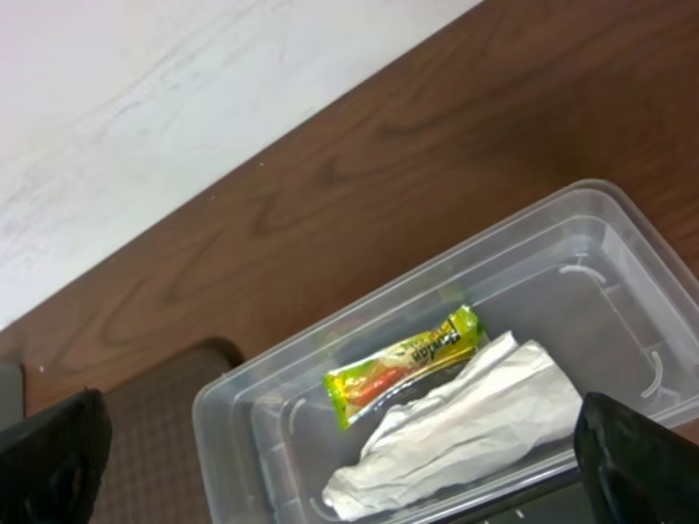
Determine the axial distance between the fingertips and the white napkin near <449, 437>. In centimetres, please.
17.8
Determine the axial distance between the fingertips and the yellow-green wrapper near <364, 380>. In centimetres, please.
22.3
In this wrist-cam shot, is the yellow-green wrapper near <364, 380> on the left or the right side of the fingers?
right
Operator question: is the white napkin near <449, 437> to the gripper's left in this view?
nope
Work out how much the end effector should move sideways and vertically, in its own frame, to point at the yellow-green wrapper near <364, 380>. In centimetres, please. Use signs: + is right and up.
(2.0, -16.6)
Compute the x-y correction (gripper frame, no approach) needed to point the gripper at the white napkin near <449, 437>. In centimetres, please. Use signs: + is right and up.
(7.8, -18.0)
